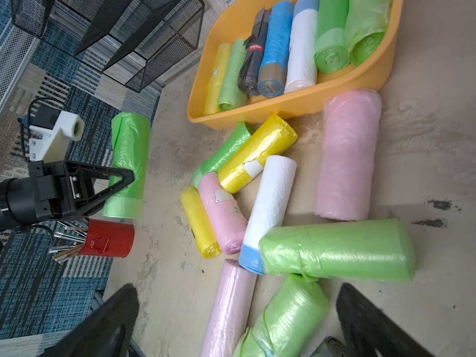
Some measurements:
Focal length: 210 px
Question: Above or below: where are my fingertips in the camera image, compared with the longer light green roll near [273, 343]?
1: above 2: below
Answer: 1: above

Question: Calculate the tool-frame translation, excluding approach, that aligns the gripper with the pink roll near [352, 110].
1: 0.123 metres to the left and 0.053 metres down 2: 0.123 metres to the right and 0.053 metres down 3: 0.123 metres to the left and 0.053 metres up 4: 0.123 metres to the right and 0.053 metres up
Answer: 4: 0.123 metres to the right and 0.053 metres up

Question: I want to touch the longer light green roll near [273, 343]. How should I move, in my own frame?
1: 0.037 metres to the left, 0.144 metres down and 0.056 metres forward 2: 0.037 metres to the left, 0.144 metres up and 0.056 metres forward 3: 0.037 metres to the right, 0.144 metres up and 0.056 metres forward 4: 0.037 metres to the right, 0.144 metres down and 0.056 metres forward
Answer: 4: 0.037 metres to the right, 0.144 metres down and 0.056 metres forward

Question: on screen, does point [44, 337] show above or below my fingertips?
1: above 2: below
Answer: 2: below

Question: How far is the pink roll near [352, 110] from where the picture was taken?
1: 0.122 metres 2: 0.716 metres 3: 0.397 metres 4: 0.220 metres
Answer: 4: 0.220 metres

